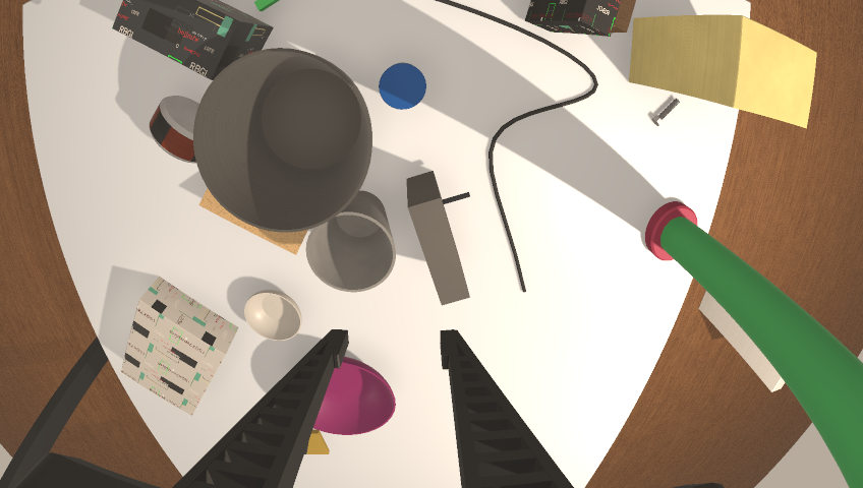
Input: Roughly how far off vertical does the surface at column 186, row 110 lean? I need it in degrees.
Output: 0
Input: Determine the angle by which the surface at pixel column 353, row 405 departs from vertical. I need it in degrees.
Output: 56
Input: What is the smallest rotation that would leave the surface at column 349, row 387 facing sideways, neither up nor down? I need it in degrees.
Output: 90
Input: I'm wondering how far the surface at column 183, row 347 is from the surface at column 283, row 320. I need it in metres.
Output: 0.158
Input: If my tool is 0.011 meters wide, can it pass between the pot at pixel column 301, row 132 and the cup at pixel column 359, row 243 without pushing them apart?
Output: no
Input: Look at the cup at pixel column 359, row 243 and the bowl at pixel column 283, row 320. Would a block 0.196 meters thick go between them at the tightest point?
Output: no
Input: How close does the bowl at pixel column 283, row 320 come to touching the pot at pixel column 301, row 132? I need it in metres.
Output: 0.158
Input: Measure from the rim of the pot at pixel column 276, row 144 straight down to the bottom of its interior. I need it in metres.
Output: 0.126
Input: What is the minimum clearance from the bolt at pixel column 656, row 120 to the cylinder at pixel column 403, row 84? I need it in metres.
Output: 0.295
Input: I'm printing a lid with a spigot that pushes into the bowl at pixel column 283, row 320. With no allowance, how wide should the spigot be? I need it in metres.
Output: 0.079
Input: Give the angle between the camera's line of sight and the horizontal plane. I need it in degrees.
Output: 63
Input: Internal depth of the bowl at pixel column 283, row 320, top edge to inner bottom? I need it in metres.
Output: 0.025
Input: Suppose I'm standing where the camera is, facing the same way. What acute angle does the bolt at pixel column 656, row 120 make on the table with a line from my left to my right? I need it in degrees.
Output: 46
